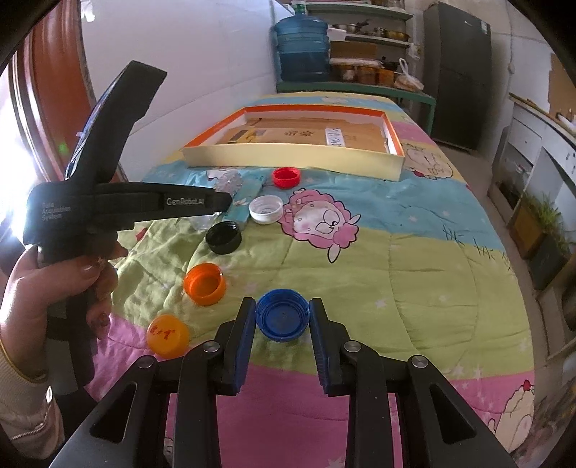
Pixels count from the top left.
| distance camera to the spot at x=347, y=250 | 6.6 in |
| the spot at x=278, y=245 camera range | 7.0 in |
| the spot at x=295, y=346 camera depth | 4.8 in |
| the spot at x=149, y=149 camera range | 12.5 in |
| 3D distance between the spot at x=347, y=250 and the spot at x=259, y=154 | 6.5 in |
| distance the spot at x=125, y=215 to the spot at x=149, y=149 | 12.9 in |
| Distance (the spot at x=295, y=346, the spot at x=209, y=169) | 10.0 in |
